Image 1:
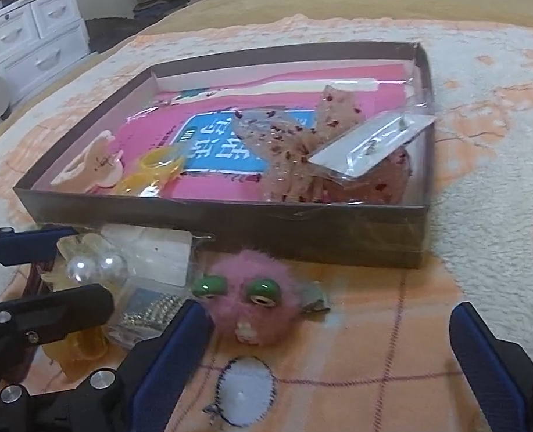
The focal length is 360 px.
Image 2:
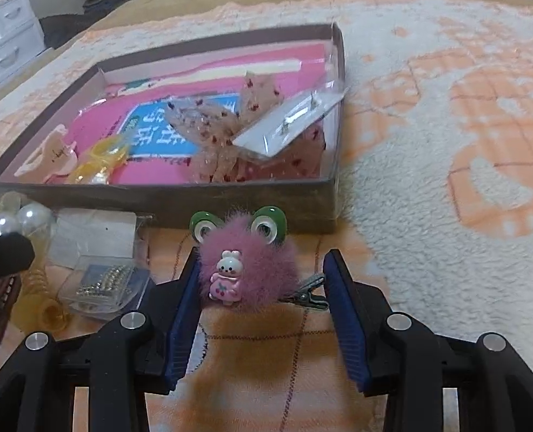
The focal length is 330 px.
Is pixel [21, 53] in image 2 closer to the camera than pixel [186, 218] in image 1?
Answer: No.
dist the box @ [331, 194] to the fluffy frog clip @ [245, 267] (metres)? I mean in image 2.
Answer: 0.066 m.
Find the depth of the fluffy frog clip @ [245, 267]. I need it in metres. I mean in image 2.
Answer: 0.102 m.
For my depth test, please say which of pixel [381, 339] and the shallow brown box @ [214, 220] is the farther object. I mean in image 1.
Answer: The shallow brown box @ [214, 220].
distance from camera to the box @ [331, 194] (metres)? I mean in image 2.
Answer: 0.152 m.
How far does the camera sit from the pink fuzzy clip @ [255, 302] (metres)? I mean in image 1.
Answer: 0.131 m.
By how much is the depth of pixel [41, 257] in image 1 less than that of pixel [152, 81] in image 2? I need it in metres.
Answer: 0.172 m.
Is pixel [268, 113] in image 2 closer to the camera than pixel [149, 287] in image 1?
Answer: No.
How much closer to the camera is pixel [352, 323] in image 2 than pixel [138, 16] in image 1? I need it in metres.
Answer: 1.952 m.
